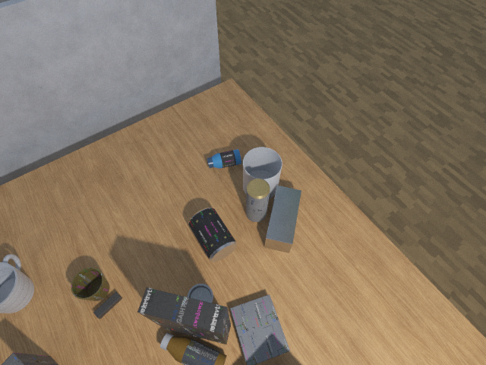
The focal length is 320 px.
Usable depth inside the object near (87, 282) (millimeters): 59
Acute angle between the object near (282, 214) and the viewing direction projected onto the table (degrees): 13
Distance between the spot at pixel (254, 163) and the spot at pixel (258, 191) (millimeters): 165
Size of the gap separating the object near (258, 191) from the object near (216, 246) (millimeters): 65
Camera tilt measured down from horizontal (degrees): 59
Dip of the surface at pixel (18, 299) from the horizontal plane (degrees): 84
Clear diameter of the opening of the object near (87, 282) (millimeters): 61
